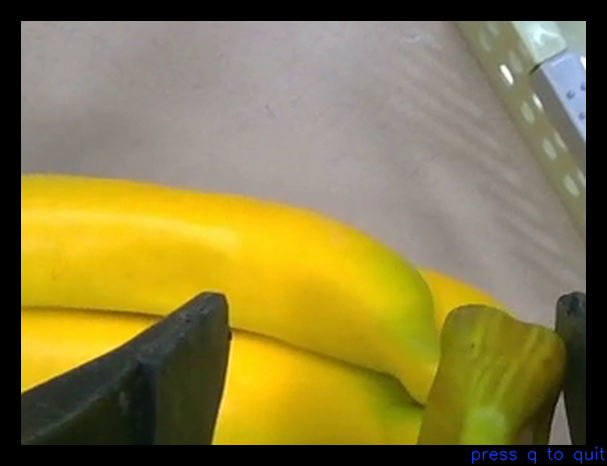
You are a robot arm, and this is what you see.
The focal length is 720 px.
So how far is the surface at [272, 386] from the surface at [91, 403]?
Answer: 10.1 cm
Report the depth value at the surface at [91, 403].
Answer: 9.2 cm
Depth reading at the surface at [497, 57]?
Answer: 24.4 cm
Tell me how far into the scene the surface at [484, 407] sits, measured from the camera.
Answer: 11.4 cm
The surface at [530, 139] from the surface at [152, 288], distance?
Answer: 14.7 cm
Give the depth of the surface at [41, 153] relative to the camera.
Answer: 27.3 cm
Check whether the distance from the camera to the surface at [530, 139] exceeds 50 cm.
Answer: no
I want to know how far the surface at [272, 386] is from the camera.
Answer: 18.9 cm
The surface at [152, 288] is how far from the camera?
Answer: 18.9 cm
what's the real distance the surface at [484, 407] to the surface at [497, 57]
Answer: 16.3 cm
